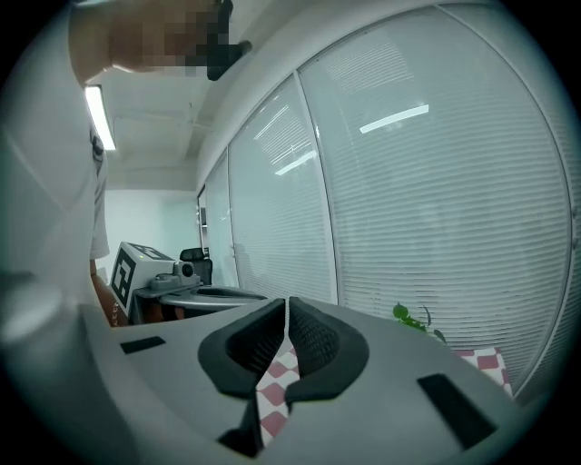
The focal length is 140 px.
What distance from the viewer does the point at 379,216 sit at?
47.1cm

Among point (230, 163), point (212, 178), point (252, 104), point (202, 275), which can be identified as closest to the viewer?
point (252, 104)

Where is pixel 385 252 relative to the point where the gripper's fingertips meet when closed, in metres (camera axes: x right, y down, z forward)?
(0.369, 0.034, 0.355)

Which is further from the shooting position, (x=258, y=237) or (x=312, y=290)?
(x=258, y=237)

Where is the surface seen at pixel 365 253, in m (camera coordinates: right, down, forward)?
(0.306, 0.101, 0.518)

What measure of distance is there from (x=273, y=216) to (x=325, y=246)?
1.354 ft

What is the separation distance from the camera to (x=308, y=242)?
716 mm

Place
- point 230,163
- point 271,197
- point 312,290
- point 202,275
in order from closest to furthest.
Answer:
1. point 312,290
2. point 271,197
3. point 230,163
4. point 202,275

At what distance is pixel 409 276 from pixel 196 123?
319.4cm

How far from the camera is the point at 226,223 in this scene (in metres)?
1.494

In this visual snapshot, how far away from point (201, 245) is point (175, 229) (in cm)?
67.8

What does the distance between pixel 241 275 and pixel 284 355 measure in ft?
3.161

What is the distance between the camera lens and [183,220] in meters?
2.554

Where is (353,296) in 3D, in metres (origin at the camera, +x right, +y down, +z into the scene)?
(0.285, 0.306, 0.555)

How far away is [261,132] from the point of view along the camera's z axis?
94.3 centimetres

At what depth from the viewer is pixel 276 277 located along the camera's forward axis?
91.6 centimetres

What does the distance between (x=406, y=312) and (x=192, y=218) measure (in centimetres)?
356.2

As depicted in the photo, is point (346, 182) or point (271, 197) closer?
point (346, 182)

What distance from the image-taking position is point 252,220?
1.080 meters

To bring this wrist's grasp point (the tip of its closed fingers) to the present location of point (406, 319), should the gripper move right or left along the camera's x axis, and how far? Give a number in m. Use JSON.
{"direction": "right", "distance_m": 0.368}

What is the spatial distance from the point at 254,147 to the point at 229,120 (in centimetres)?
93.0

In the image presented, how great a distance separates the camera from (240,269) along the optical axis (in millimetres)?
1306

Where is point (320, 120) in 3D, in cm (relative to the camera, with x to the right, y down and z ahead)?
(15.2, -57.1, 59.8)

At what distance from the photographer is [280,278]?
2.926ft

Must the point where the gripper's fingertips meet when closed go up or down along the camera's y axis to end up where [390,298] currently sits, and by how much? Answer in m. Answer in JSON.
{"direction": "down", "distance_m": 0.223}

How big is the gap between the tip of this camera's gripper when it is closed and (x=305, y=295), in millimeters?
728

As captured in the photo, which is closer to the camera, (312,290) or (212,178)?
(312,290)
